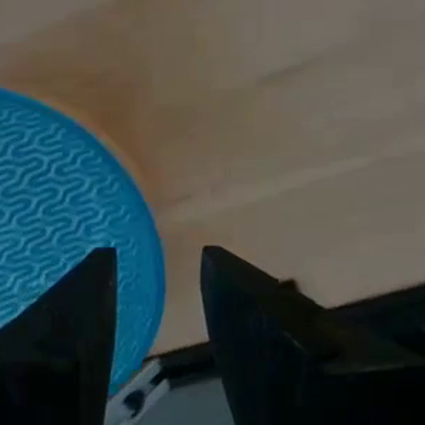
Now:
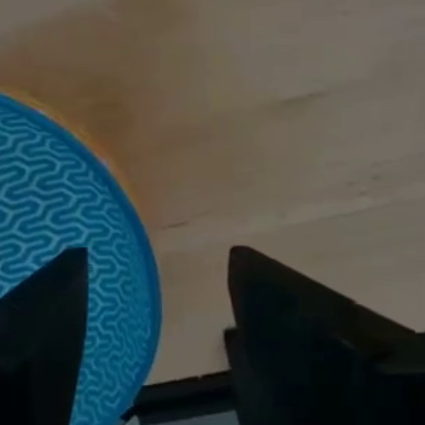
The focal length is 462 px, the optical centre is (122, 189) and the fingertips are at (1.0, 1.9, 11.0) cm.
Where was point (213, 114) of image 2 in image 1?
[208, 92]
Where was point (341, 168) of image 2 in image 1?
[333, 131]
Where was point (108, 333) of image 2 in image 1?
[127, 298]
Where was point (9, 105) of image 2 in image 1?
[20, 99]
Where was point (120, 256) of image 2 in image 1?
[132, 229]
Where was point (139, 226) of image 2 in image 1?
[143, 203]
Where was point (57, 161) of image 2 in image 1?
[70, 149]
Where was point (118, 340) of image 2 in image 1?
[134, 303]
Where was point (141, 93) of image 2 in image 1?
[141, 79]
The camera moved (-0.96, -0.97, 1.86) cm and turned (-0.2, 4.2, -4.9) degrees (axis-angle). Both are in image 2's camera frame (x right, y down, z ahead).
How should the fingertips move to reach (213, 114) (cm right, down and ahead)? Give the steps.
Same point in image 1: (208, 92)
Lens distortion: small
Corrected for the turn = (208, 92) rotated by (0.2, -4.2, 4.9) degrees = (181, 98)
Disparity in x = 181 - 213 = -32 px
Pixels from centre = 181 - 122 = 59 px
Depth = (focal length * move right - pixels from centre * move ahead) / disparity = (462 * (-0.96) - 59 * 1.86) / (-32) = (-443.52 - 109.74) / (-32) = -553.26 / (-32) = 17.3 cm
Right of the camera = (x - centre x) * depth / focal length = (213 - 122) * 17.3 / 462 = 3.4 cm
Down from the camera = (y - centre y) * depth / focal length = (114 - 189) * 17.3 / 462 = -2.8 cm
Offset = (right, down, depth) - fingertips = (3.4, -2.8, 17.3) - (1.0, 1.9, 11.0) = (2.4, -4.7, 6.3) cm
Would the fingertips close on that exact spot? no
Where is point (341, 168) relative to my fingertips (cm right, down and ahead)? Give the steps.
Same point in image 1: (333, 131)
Lens distortion: small
Corrected for the turn = (333, 131) rotated by (0.2, -4.2, 4.9) degrees = (297, 147)
Disparity in x = 297 - 341 = -44 px
Pixels from centre = 297 - 122 = 175 px
Depth = (focal length * move right - pixels from centre * move ahead) / disparity = (462 * (-0.96) - 175 * 1.86) / (-44) = (-443.52 - 325.5) / (-44) = -769.02 / (-44) = 17.5 cm
Right of the camera = (x - centre x) * depth / focal length = (341 - 122) * 17.5 / 462 = 8.3 cm
Down from the camera = (y - centre y) * depth / focal length = (168 - 189) * 17.5 / 462 = -0.8 cm
Offset = (right, down, depth) - fingertips = (8.3, -0.8, 17.5) - (1.0, 1.9, 11.0) = (7.3, -2.7, 6.5) cm
Would the fingertips close on that exact spot? no
